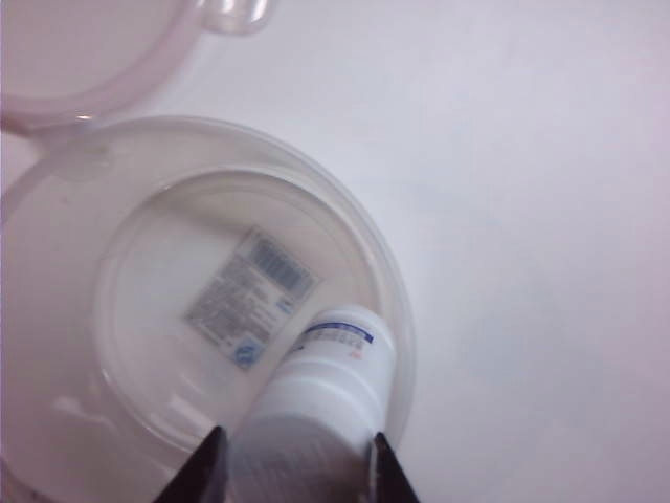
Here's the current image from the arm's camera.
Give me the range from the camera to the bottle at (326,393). ~10.8 cm
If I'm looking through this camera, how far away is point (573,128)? ~22.1 cm
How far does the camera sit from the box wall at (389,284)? ~22.9 cm
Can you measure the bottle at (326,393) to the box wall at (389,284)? ~12.5 cm
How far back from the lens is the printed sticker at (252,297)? ~23.1 cm
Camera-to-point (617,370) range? ~22.6 cm
